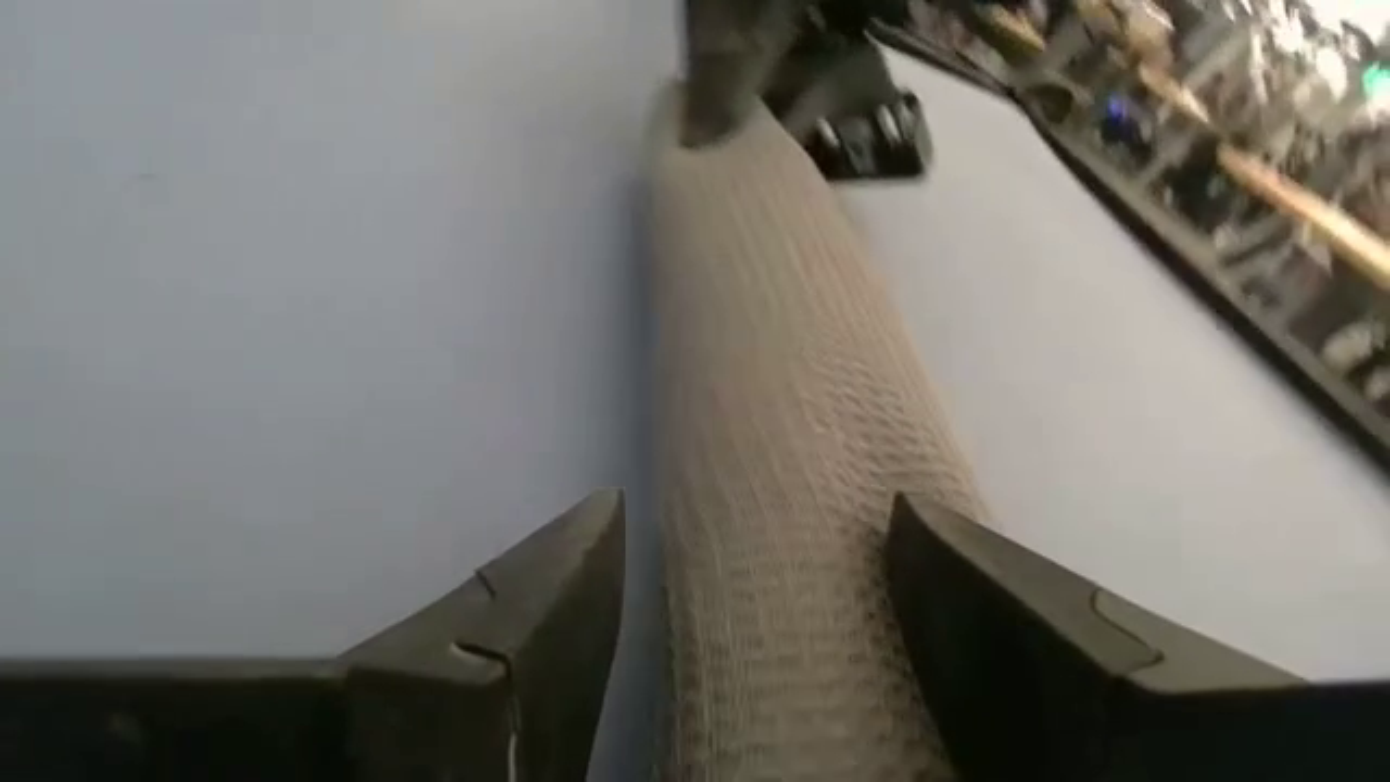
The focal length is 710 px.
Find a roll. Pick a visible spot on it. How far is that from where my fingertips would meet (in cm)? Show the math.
Where the fingertips would meet: at (766, 515), depth ≈ 10.9 cm
Roll: at (793, 522), depth ≈ 11.2 cm
Ahead = object depth − fingertip depth = 11.2 − 10.9 = 0.3 cm
Right of the fingertips ≈ 0.5 cm
Down from the fingertips ≈ 0.2 cm
Distance = √(ahead² + right² + down²) = √(0.3² + 0.5² + 0.2²) = 0.6 cm
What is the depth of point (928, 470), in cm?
12.2
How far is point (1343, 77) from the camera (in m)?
2.91
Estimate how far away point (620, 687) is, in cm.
11.9
